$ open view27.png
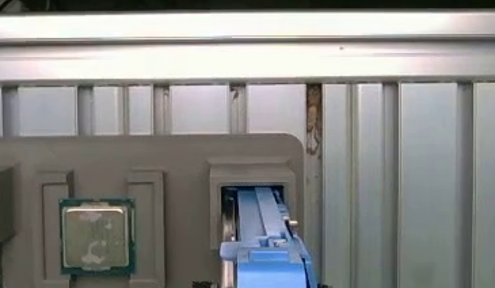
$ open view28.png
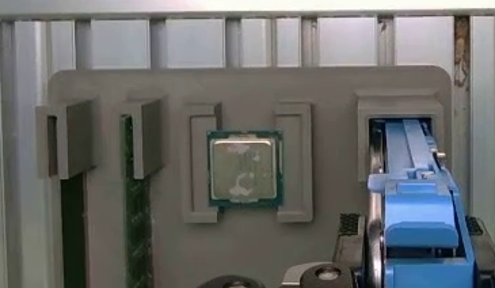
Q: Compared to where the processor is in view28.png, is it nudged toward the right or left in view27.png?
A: Left.
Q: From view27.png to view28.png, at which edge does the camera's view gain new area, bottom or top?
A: Bottom.
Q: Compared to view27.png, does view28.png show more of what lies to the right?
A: No.
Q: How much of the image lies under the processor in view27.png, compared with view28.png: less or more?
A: Less.
